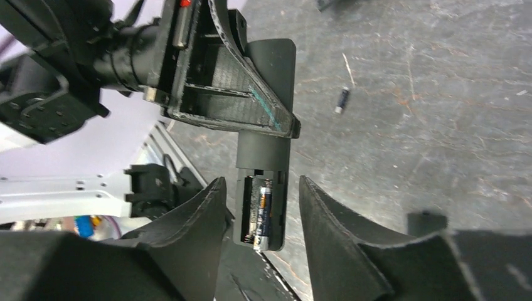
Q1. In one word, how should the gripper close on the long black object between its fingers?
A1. Gently

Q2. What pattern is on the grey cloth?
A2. Small scattered light sprigs or specks

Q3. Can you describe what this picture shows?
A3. Two dark gripper fingers are near a long black object with a narrow opening at its end, with dark mechanical parts beside it and a patterned grey cloth below.

Q4. how much further does the gripper need to advance to be level with the point at 262,150
(in cm) Tell me briefly.
A4. Roughly 3.9 cm.

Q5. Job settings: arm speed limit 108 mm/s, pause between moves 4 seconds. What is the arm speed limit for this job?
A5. 108 mm/s

Q6. how much left or right till im lined up with the point at 341,100
(in cm) Tell me briefly.
A6. Close to 11.8 cm to the right.

